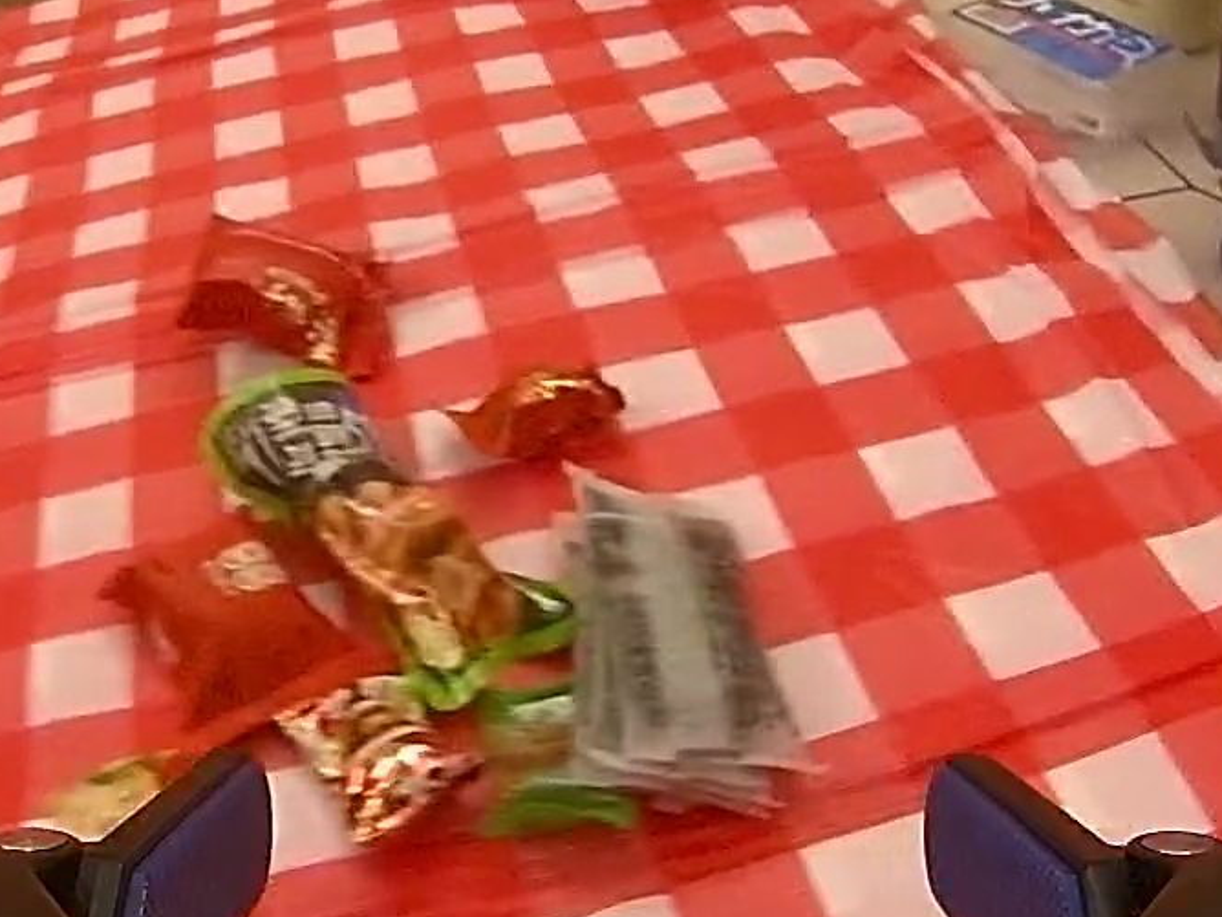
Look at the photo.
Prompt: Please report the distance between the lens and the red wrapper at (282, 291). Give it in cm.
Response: around 39.1cm

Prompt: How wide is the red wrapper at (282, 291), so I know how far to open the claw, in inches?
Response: around 1.3in

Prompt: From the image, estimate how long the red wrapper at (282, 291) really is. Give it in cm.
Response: around 5.9cm

